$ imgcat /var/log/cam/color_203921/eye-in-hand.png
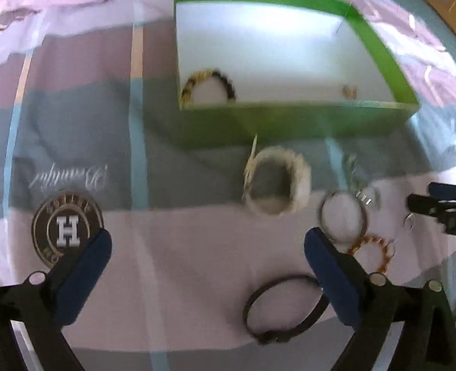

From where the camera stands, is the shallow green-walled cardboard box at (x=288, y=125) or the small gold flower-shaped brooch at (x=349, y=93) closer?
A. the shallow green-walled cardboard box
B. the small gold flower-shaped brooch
A
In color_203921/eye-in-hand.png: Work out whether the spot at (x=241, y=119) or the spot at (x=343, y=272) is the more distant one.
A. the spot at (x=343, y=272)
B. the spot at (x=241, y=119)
B
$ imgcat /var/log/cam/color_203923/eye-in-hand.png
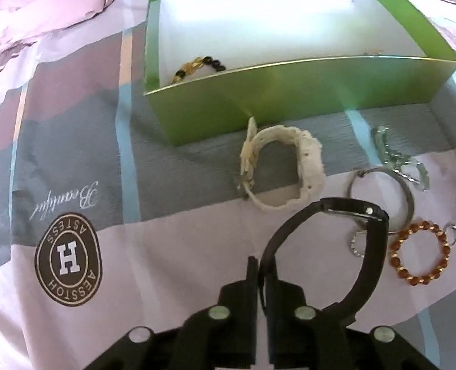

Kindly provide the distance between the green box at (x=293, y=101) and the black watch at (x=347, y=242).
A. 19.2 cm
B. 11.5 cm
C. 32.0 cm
B
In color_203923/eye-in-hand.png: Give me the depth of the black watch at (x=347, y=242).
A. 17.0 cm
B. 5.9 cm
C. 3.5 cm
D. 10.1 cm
A
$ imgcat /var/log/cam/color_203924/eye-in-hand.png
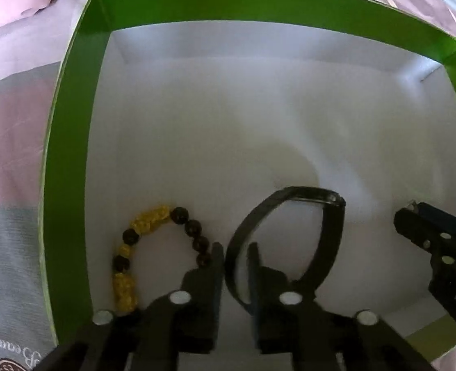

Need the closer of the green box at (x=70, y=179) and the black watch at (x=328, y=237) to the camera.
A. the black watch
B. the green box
B
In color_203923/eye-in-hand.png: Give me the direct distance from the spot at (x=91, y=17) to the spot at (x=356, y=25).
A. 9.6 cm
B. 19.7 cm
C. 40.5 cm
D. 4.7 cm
C
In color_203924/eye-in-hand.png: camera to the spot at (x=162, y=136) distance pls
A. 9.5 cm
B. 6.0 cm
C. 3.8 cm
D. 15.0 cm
D
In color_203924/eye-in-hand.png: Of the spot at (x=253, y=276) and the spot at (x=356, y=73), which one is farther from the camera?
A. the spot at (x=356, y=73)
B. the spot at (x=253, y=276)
A
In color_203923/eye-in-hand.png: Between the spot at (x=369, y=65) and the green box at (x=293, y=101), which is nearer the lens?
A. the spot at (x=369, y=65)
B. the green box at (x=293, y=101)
A
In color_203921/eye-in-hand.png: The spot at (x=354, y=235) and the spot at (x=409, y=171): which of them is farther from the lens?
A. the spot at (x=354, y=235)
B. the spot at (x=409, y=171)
B
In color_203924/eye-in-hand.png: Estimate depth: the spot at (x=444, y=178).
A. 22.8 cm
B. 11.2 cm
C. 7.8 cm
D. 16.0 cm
D
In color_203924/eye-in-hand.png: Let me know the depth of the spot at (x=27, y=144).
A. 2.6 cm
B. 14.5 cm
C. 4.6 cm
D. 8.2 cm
B
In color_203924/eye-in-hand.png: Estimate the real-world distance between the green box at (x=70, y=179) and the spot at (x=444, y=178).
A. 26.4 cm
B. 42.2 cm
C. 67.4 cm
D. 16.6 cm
A
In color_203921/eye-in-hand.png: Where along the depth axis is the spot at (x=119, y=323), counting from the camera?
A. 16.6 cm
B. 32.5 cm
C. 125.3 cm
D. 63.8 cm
A
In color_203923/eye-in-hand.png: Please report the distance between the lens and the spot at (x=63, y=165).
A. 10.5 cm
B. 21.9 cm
B
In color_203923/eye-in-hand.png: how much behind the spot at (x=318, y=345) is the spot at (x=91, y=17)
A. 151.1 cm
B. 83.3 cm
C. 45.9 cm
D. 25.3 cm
D
